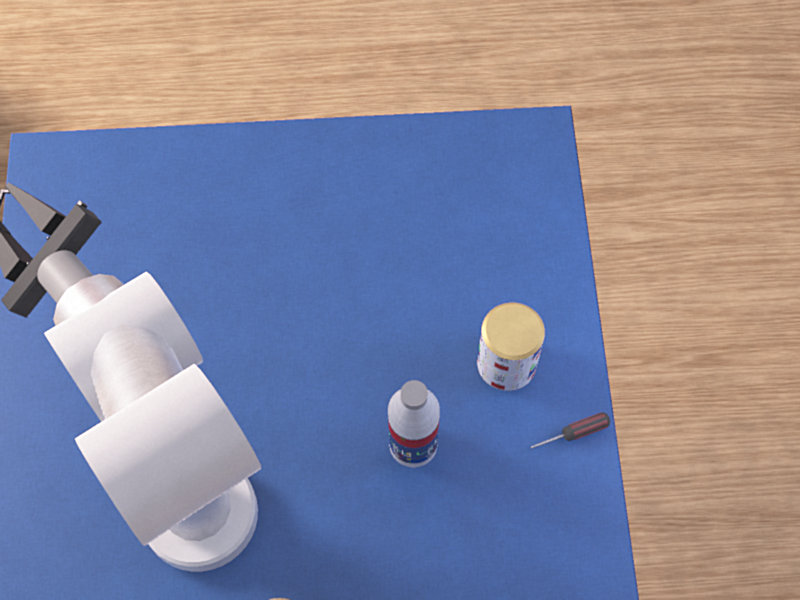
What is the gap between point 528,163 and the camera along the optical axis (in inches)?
65.03

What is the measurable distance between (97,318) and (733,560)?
61.85 inches

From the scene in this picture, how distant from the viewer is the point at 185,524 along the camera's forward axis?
1.333 meters

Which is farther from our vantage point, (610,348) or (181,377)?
(610,348)

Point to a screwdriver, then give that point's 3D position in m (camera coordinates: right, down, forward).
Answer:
(582, 428), at (0.222, 0.156, 1.472)

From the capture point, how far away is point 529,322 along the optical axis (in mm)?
1432

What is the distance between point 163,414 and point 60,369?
619 millimetres

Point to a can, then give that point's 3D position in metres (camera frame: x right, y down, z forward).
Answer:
(510,346), at (0.129, 0.054, 1.419)

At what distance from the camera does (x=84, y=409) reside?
1506mm

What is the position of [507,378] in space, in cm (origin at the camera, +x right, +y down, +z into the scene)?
(13.0, 9.5, 147.0)

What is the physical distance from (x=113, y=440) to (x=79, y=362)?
18.6 centimetres

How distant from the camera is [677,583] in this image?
2298 mm

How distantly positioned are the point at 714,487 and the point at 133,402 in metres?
1.642

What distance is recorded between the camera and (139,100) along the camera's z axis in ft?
9.079

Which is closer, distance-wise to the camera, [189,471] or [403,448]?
[189,471]

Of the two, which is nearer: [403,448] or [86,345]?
[86,345]

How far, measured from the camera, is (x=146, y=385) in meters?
1.024

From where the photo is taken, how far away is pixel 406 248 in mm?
1598

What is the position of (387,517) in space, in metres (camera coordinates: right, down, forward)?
(-0.015, 0.260, 1.446)
